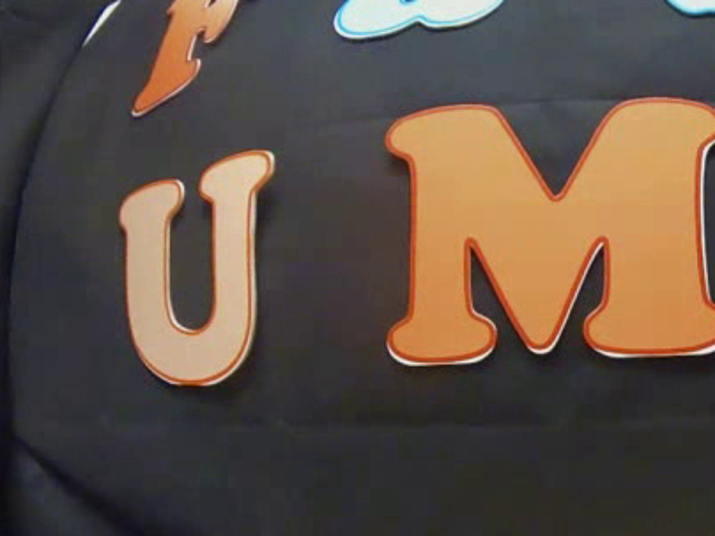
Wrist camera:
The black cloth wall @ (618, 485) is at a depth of 51.9 cm.
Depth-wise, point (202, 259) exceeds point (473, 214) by 15.8 cm.
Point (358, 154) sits 66.2 cm from the camera.
